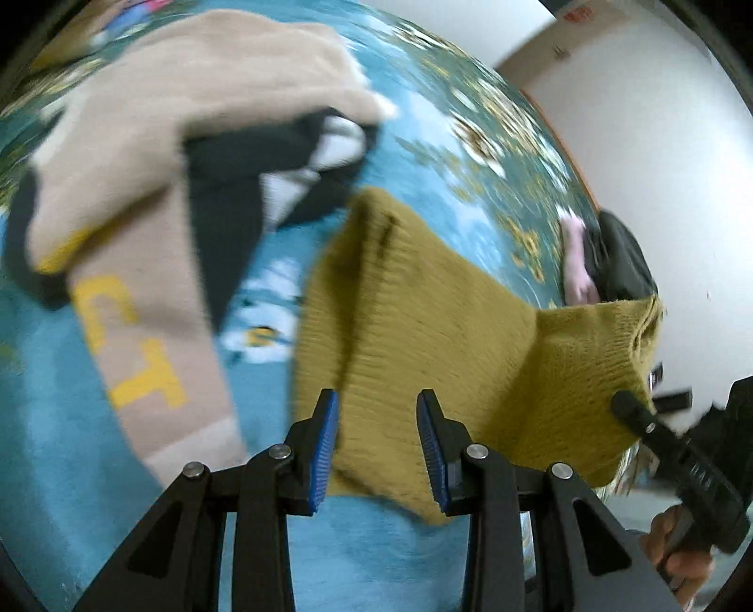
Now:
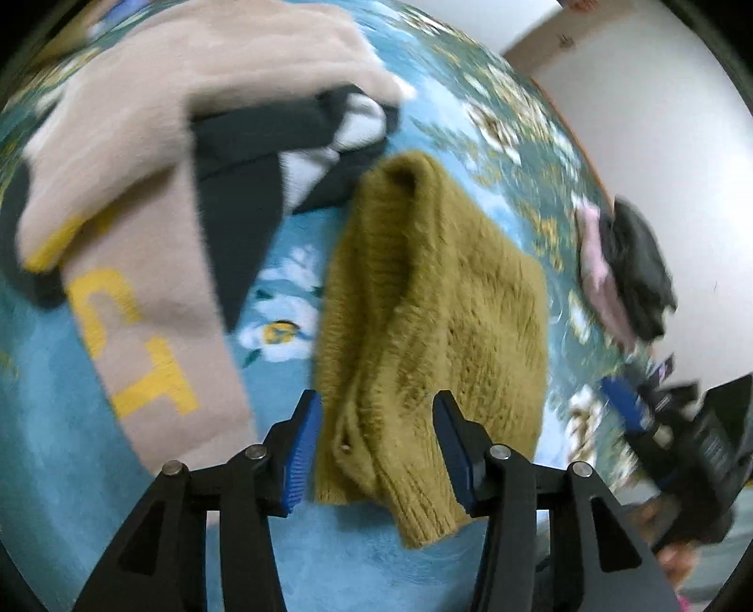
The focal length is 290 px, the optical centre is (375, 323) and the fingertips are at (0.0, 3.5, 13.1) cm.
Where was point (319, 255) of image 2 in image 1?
[299, 267]
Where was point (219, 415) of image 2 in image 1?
[204, 410]
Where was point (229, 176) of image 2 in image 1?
[216, 195]
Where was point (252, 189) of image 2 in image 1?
[237, 207]
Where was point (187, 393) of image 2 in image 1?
[176, 388]
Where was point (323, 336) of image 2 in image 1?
[301, 341]
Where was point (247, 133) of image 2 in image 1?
[232, 157]
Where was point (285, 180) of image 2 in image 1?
[267, 199]
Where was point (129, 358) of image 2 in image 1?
[127, 356]
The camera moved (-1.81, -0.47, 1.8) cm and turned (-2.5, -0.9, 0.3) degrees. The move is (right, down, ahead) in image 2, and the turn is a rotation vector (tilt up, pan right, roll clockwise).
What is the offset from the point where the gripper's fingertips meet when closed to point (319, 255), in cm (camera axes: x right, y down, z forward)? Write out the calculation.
Match in image 1: (299, 267)
Lens distortion: too large to triangulate
Estimated depth ≈ 21.6 cm
Right of the camera ≈ -4.3 cm
Down from the camera ≈ -5.2 cm
From the fingertips = (right, down, depth) − fingertips = (-4.3, -5.2, 21.6) − (0.0, 3.5, 13.1) = (-4.3, -8.7, 8.5) cm
Is that point where the fingertips would close? no
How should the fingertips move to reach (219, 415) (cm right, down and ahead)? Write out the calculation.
Match in image 1: (204, 410)
Lens distortion: noticeable, but triangulation still works here
Corrected for the turn = (204, 410) rotated by (2.5, 0.9, -0.3) degrees = (212, 397)
Disparity in y = 397 − 415 = -18 px
Pixels from centre = 397 − 323 = 74 px
Depth = (focal length × move down − pixels from centre × move ahead) ÷ disparity = (290 × (-0.47) − 74 × 1.8) ÷ (-18) = (-136.3 − 133.2) ÷ (-18) = -269.5 ÷ (-18) = 15.0 cm
Right of the camera ≈ -9.4 cm
Down from the camera ≈ 5.5 cm
From the fingertips = (right, down, depth) − fingertips = (-9.4, 5.5, 15.0) − (0.0, 3.5, 13.1) = (-9.4, 2.0, 1.9) cm
Is that point where the fingertips would close? no
